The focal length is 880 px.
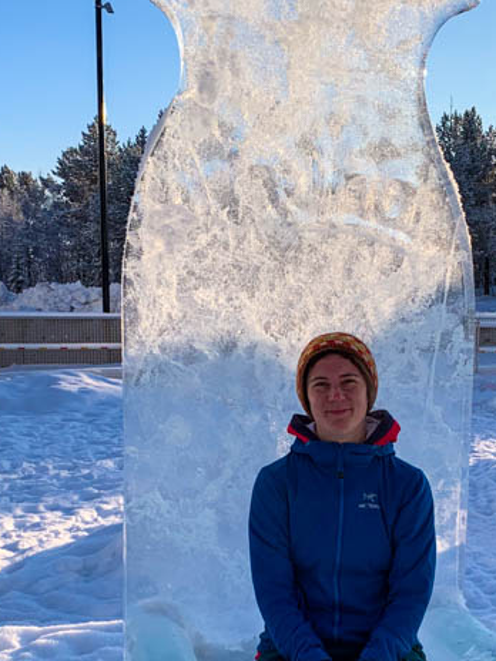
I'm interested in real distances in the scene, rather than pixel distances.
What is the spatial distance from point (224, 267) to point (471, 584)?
3.07 m

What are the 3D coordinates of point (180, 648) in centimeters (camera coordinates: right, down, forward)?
(-21, 97, 258)

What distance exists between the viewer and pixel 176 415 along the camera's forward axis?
3.12 metres

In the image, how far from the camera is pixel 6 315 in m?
15.7

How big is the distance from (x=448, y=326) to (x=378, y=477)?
89 cm

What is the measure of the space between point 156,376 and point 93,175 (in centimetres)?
5338

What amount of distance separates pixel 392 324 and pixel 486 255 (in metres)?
63.1

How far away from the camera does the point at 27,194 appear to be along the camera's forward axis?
7814cm

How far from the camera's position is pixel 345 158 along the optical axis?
331cm

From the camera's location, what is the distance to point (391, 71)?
3269 millimetres

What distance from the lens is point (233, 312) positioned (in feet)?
10.6

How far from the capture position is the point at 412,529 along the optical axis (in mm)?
2420

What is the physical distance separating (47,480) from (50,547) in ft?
7.30

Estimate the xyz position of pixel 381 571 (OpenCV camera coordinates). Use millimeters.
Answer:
(379, 685, 2425)

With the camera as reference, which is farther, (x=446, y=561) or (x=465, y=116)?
(x=465, y=116)

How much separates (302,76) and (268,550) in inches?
68.3

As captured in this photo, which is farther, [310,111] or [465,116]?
[465,116]

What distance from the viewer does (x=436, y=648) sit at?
2.76 m

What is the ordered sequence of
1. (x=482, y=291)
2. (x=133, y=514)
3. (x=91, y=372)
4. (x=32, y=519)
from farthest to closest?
(x=482, y=291) → (x=91, y=372) → (x=32, y=519) → (x=133, y=514)

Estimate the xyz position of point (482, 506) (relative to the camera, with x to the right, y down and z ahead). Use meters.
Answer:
(1.99, 1.49, 7.27)

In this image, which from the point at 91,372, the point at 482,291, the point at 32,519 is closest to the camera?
the point at 32,519

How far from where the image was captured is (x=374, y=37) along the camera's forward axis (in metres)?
3.26
